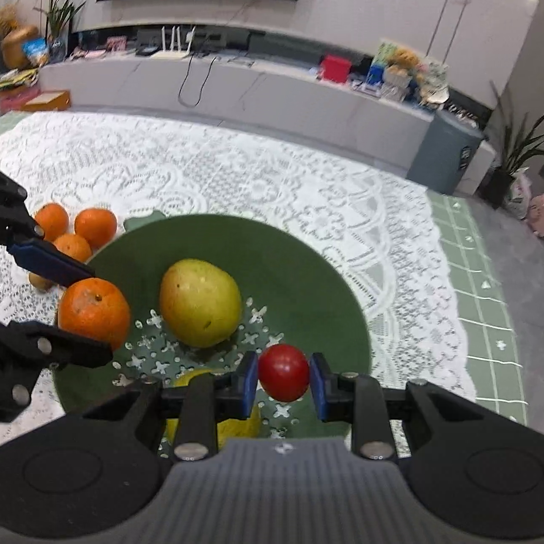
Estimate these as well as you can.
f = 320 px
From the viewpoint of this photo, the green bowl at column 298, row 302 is 25.1 cm away.
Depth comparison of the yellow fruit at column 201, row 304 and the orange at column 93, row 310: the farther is the yellow fruit.
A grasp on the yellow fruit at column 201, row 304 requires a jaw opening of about 6.2 cm.
